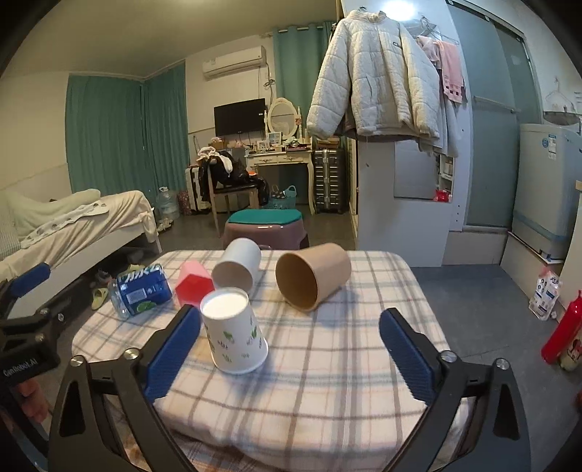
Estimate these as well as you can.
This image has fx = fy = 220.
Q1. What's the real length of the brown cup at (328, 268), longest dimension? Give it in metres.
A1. About 0.116 m

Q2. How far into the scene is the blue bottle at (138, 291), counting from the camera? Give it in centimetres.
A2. About 29.8 cm

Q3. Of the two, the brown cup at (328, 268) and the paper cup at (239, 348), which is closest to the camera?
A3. The paper cup

